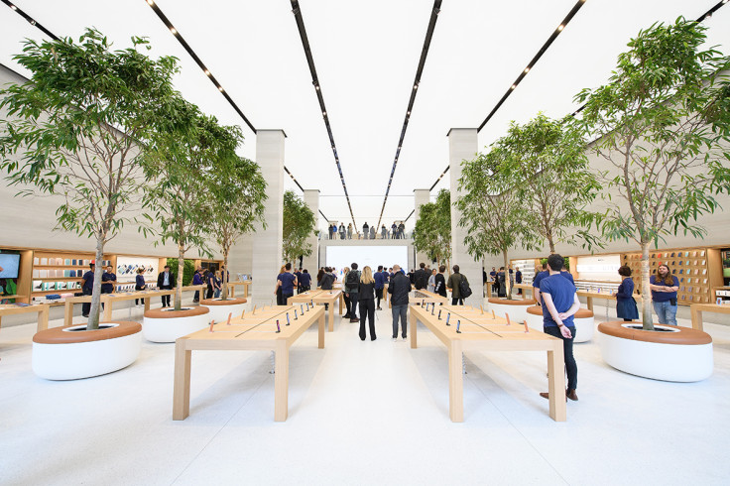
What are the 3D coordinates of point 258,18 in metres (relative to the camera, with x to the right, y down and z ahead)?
(-2.25, -4.73, 6.59)

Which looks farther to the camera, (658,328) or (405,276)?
(405,276)

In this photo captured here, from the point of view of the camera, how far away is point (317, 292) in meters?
9.37

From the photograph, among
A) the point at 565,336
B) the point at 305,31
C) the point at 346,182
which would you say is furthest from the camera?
the point at 346,182

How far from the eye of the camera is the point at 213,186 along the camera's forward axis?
679 centimetres

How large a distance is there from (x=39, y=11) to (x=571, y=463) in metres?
10.1

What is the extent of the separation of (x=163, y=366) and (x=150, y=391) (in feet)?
3.35

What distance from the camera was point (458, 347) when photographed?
2.98 m

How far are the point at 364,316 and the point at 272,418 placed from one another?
3.48 m

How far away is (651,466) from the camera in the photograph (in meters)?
2.21

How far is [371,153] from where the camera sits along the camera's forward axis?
14.0 metres

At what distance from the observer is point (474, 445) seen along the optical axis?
8.14 feet

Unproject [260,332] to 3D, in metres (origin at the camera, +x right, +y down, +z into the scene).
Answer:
(-1.12, 0.96, 3.35)

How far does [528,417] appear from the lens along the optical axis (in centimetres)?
297

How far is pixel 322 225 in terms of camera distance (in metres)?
24.0

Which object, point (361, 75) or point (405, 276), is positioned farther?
point (361, 75)

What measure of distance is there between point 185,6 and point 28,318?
829cm

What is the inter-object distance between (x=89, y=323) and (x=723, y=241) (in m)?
12.7

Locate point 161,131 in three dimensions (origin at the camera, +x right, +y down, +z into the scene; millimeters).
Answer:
(-3091, -1692, 4738)

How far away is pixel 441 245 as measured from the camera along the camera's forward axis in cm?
1570

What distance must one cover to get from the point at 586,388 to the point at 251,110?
11.3 meters

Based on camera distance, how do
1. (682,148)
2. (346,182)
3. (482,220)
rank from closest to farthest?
(682,148) < (482,220) < (346,182)

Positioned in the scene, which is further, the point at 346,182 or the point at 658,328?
the point at 346,182
